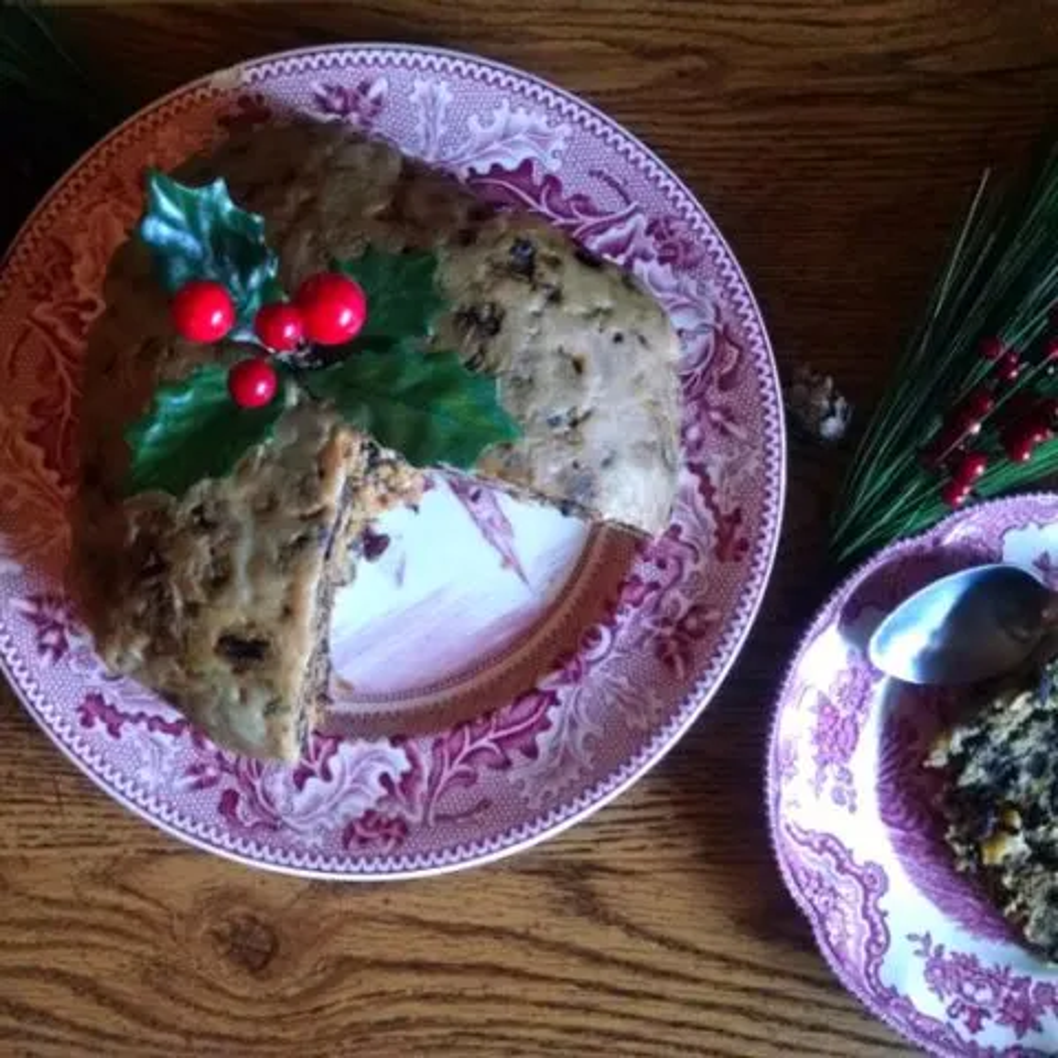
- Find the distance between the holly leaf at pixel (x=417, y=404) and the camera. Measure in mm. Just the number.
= 805
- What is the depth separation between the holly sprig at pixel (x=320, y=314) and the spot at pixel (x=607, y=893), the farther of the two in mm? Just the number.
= 152
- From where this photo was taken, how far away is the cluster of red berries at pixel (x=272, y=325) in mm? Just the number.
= 791
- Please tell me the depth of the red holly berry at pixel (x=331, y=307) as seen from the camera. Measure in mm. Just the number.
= 788
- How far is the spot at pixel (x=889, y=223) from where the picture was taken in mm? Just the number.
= 939
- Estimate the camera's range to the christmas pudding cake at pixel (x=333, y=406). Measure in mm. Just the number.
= 820
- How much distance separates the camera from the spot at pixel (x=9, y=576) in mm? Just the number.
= 907
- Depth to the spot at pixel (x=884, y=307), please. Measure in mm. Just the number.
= 937
